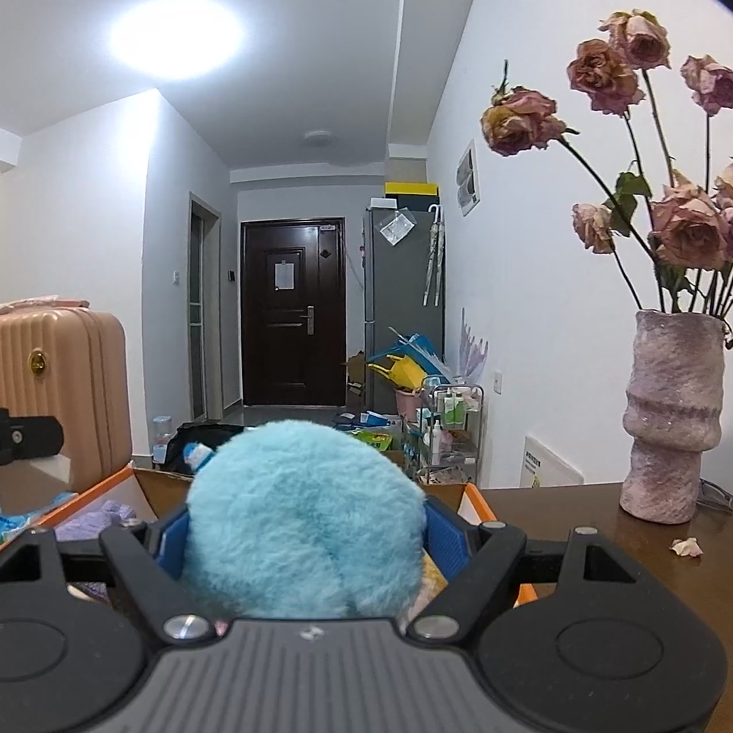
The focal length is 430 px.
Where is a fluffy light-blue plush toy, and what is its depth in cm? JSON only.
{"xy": [307, 521], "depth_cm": 11.0}
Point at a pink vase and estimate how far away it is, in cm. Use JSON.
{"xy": [668, 418], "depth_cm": 33.1}
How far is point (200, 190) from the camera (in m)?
3.305
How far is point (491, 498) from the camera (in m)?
0.475
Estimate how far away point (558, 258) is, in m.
1.029
